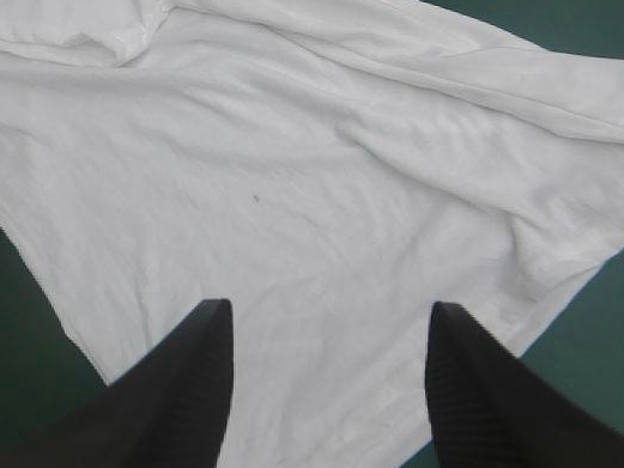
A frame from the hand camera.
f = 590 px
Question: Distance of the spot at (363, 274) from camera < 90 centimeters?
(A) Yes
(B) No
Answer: A

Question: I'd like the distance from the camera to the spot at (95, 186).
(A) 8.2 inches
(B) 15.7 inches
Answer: B

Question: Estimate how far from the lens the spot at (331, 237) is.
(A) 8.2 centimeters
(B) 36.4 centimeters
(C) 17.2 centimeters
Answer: B

